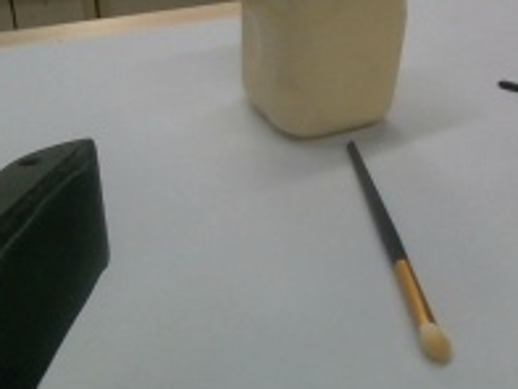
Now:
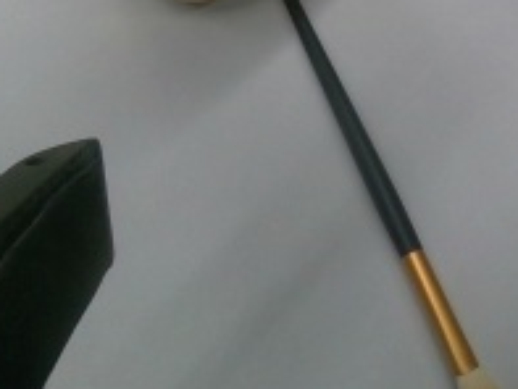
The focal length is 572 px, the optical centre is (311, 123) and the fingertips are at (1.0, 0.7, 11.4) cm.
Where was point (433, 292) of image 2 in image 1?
[412, 281]
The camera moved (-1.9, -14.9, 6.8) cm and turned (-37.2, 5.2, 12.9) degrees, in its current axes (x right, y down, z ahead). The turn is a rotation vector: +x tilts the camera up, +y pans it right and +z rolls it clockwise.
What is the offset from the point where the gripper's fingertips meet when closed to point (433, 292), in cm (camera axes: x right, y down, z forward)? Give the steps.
Match in image 1: (412, 281)
Lens distortion: small
Without the rotation = (412, 281) rotated by (37.2, -5.2, -12.9) degrees = (351, -124)
Shift in y = -124 - 292 = -416 px
Pixels from centre = -124 - 123 = -247 px
Depth = (focal length × move down - pixels from centre × move ahead) / shift = (572 × (-14.9) - (-247) × 6.8) / (-416) = (-8522.8 - (-1679.6)) / (-416) = -6843.2 / (-416) = 16.4 cm
Right of the camera = (x - centre x) × depth / focal length = (433 - 311) × 16.4 / 572 = 3.5 cm
Down from the camera = (y - centre y) × depth / focal length = (292 - 123) × 16.4 / 572 = 4.8 cm
Offset = (right, down, depth) - fingertips = (3.5, 4.8, 16.4) - (1.0, 0.7, 11.4) = (2.5, 4.1, 5.0) cm
Would the fingertips close on that exact spot? no
